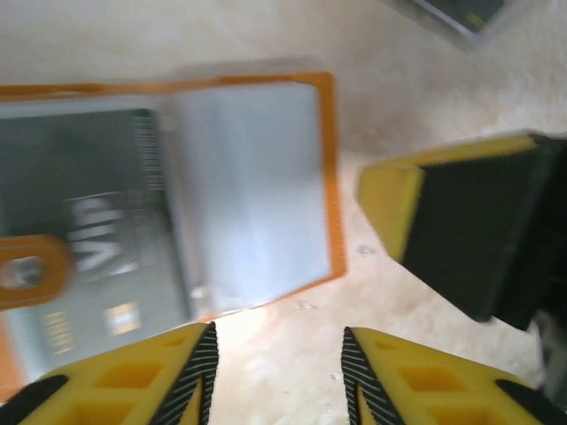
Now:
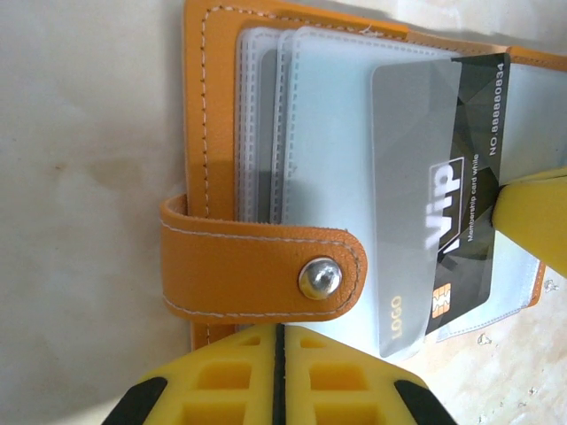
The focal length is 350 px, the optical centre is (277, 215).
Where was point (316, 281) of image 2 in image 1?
[23, 274]
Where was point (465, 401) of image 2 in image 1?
[308, 362]
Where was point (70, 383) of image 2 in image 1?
out of view
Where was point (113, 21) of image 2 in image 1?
out of view
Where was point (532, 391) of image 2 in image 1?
hidden
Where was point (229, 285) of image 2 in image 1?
out of view
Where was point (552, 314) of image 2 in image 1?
[380, 275]
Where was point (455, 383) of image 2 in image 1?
[289, 348]
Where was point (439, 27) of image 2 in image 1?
[154, 73]
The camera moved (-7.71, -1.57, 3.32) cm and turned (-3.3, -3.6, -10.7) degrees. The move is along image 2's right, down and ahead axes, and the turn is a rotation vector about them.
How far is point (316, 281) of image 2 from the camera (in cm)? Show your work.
In image 1: (23, 274)
Lens distortion: small
Without the rotation = (23, 274) rotated by (3.3, 3.6, 10.7) degrees = (52, 208)
Disparity in x = 52 − 316 = -264 px
Pixels from centre = 52 − 277 = -225 px
Depth = (focal length × move right − pixels from centre × move ahead) / disparity = (350 × (-7.71) − (-225) × 3.32) / (-264) = (-2698.5 − (-747)) / (-264) = -1951.5 / (-264) = 7.4 cm
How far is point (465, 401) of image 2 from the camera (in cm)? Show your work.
In image 1: (308, 362)
Lens distortion: small
Without the rotation = (308, 362) rotated by (3.3, 3.6, 10.7) degrees = (304, 345)
Disparity in x = 304 − 465 = -161 px
Pixels from centre = 304 − 277 = 27 px
Depth = (focal length × move right − pixels from centre × move ahead) / disparity = (350 × (-7.71) − 27 × 3.32) / (-161) = (-2698.5 − 89.64) / (-161) = -2788.14 / (-161) = 17.3 cm
